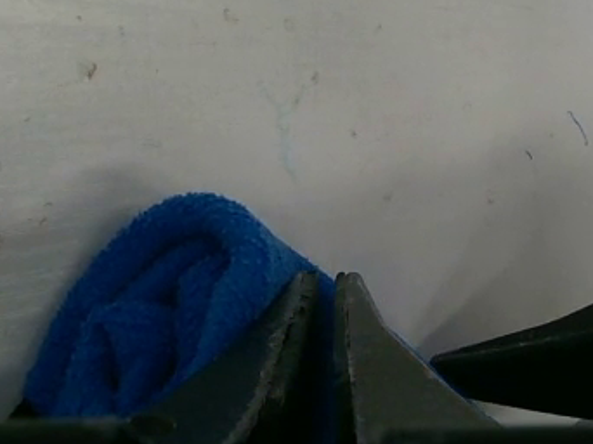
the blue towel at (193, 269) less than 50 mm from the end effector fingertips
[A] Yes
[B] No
A
